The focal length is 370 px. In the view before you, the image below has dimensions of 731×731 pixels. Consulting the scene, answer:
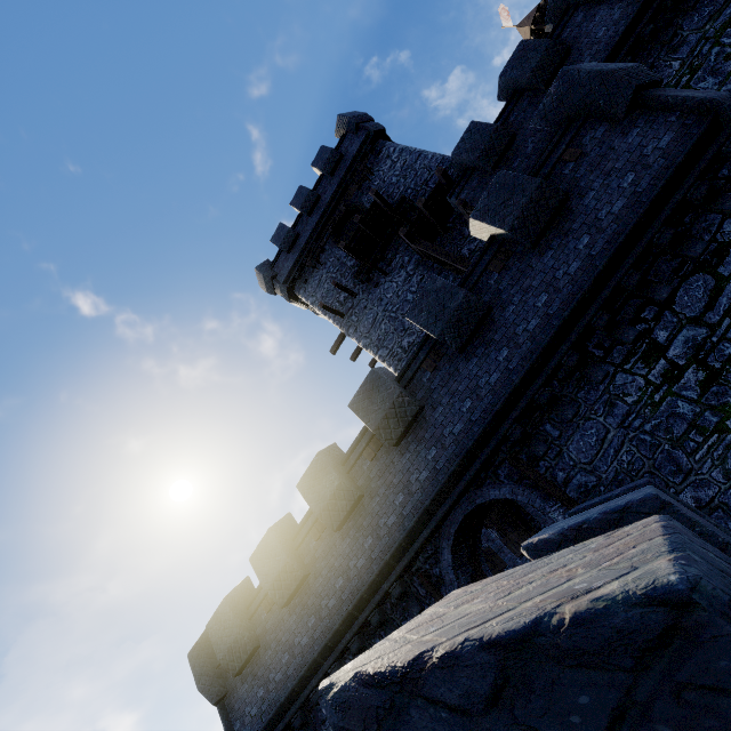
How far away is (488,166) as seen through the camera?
12.8m

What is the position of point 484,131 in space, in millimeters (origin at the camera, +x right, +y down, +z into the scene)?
(4222, -8263, 12930)

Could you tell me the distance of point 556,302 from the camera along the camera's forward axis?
8203 millimetres

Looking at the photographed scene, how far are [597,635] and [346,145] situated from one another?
79.5 ft

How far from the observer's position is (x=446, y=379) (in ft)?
30.8

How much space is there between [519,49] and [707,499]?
48.8 feet

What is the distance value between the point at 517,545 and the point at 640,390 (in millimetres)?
15647

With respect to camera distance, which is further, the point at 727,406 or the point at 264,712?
the point at 264,712

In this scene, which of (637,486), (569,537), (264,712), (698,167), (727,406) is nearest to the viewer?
(569,537)

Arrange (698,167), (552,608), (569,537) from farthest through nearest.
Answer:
(698,167) → (569,537) → (552,608)

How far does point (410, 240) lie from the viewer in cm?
1510

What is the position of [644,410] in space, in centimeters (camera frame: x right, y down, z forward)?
(555, 90, 727)

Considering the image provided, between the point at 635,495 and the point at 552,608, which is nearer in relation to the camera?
the point at 552,608

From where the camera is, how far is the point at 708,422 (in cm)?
669

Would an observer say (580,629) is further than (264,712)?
No

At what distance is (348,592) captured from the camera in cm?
978

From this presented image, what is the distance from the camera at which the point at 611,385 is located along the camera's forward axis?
7.68 m

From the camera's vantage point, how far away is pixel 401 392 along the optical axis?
9.54 meters

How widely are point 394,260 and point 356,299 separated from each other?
270 centimetres

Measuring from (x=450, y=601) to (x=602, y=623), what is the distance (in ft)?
4.19

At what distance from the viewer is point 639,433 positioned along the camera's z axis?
23.8 feet

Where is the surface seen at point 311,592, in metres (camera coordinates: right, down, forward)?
(-1.56, 6.51, 10.50)

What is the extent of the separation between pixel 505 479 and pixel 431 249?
964cm
